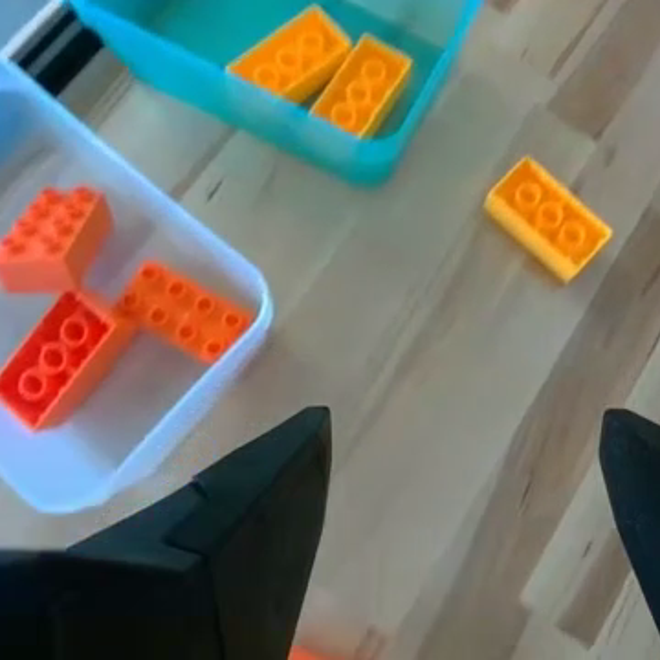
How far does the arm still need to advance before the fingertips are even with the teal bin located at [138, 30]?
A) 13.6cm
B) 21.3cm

B)

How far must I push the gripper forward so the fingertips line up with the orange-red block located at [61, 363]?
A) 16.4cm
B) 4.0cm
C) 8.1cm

A)

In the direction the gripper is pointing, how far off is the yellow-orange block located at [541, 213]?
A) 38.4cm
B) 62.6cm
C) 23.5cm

C)

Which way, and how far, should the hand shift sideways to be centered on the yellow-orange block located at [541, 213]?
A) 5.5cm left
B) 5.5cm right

B)

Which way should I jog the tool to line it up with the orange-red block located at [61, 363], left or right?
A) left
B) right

A)

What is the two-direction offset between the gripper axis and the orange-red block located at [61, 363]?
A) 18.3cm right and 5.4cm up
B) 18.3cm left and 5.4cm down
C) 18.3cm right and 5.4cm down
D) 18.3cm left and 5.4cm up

B)

